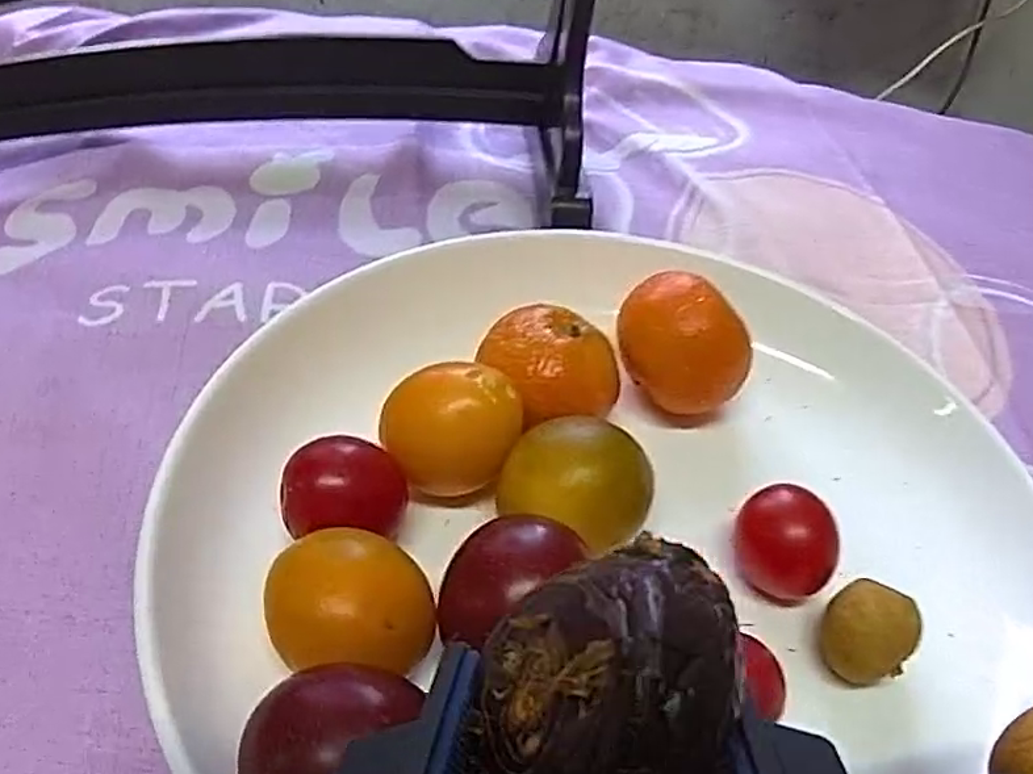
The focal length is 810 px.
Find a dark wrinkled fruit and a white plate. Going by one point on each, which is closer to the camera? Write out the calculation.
Dark wrinkled fruit: pixel (606, 716), depth: about 8.8 cm
White plate: pixel (994, 513), depth: about 23.6 cm
Compare the depths: 8.8 < 23.6
Closer: dark wrinkled fruit
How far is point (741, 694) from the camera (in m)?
0.102
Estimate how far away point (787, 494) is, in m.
0.210
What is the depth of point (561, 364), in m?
0.226
